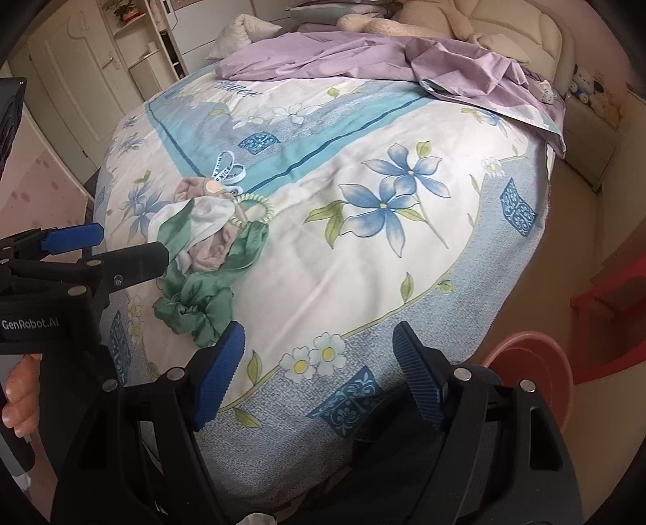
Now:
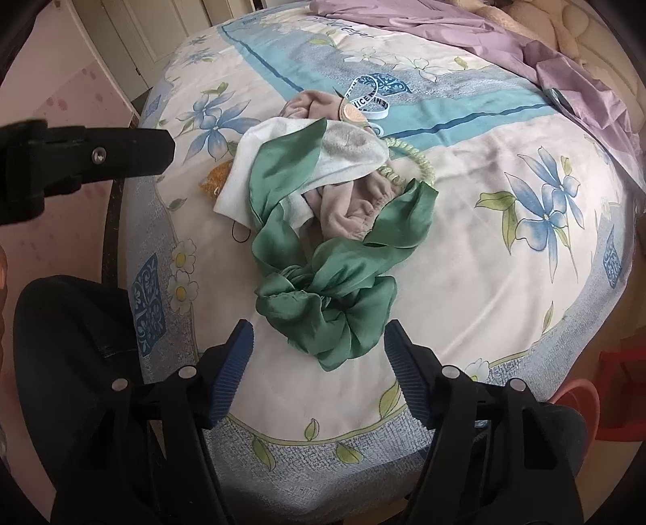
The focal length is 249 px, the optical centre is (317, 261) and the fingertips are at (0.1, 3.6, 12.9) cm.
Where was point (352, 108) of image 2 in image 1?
[212, 183]
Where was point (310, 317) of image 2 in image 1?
[175, 314]
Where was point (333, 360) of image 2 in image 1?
[201, 340]
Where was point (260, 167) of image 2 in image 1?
[161, 240]
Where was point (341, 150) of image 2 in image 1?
[200, 218]
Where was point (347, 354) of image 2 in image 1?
[210, 337]
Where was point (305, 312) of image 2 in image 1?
[174, 312]
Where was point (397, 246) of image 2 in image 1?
[234, 268]
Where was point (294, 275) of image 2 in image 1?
[176, 297]
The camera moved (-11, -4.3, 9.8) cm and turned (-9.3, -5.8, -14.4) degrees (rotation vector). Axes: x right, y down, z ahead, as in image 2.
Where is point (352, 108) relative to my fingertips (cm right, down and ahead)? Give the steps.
Match in image 1: (212, 183)
Lens distortion: too large to triangulate
Estimated depth ≈ 20.0 cm
Right of the camera ≈ 3.2 cm
Down from the camera ≈ -14.3 cm
From the fingertips = (right, down, depth) - fingertips = (3.2, -14.3, 20.0) - (0.1, 3.6, 12.9) = (3.1, -17.9, 7.1) cm
Between the fingers? no
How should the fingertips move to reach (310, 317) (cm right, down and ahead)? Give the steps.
Match in image 1: (175, 314)
Lens distortion: too large to triangulate
Estimated depth ≈ 11.7 cm
Right of the camera = (x - centre x) × depth / focal length = (310 - 317) × 11.7 / 249 = -0.3 cm
Down from the camera = (y - centre y) × depth / focal length = (317 - 261) × 11.7 / 249 = 2.6 cm
From the fingertips = (right, down, depth) - fingertips = (-0.3, 2.6, 11.7) - (0.1, 3.6, 12.9) = (-0.4, -1.0, -1.2) cm
Between the fingers? maybe
